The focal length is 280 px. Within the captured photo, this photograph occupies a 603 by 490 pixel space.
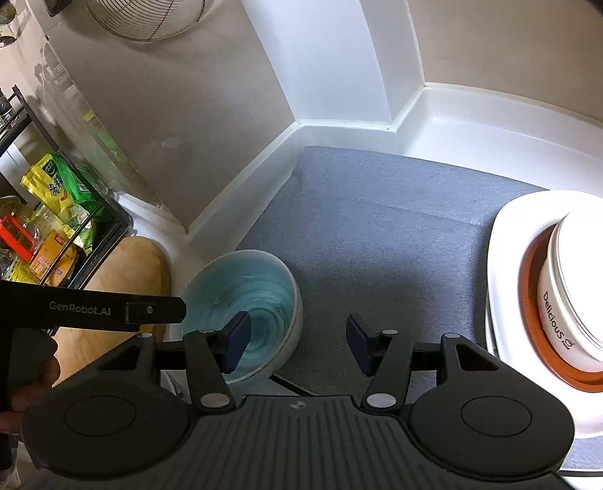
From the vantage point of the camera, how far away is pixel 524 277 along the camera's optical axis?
0.480 feet

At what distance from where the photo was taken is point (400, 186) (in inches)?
10.71

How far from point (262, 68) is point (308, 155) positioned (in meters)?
0.13

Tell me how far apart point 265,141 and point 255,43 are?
0.13 meters

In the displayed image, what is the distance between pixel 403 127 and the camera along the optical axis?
28.8cm

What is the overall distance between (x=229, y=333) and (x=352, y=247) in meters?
0.17

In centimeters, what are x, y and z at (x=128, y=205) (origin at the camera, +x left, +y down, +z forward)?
(28.0, -7.9, 40.5)

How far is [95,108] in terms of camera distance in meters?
0.17

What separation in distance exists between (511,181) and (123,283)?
50.0cm

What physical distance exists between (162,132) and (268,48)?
0.542 ft

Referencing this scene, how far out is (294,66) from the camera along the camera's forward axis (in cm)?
28.1

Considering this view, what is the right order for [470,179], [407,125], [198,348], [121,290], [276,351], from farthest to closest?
[121,290] > [407,125] > [470,179] > [276,351] > [198,348]

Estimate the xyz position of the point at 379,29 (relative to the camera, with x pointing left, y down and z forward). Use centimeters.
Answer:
(-8.3, -22.5, 21.0)

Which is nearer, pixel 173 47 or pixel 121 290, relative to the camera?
pixel 173 47

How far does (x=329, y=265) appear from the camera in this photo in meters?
0.25

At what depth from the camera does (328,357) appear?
0.654 ft

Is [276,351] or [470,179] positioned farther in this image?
[470,179]

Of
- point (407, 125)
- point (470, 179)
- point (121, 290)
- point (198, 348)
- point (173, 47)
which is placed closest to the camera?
point (198, 348)

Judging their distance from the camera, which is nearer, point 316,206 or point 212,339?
point 212,339

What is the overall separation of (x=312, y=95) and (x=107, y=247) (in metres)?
0.42

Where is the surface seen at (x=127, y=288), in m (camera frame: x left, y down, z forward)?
(0.232, 0.048, 0.337)

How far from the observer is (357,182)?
0.30m

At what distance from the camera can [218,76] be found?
25.2cm
